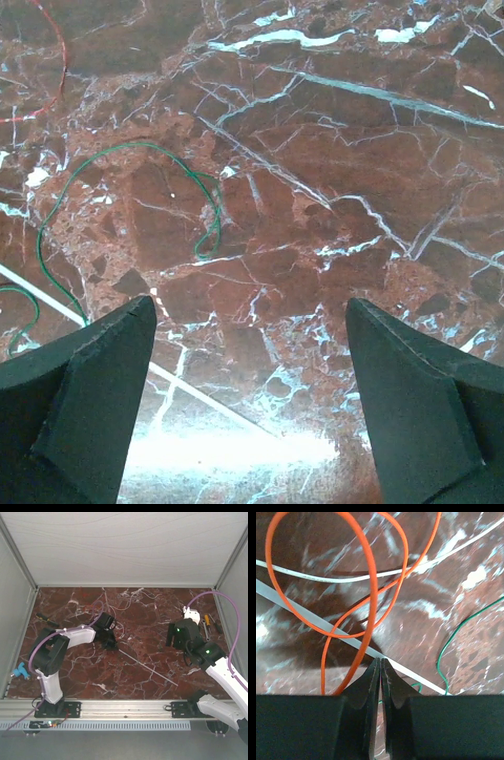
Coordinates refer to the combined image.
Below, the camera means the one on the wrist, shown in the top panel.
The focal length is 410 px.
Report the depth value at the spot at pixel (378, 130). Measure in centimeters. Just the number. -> 34.4
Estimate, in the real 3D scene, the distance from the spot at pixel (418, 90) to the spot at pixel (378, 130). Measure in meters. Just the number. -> 0.048
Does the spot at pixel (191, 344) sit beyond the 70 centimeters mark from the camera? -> No.
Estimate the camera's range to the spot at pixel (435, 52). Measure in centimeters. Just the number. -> 34.4
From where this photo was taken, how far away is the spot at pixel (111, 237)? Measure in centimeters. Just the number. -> 35.6
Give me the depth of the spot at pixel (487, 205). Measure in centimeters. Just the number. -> 33.4
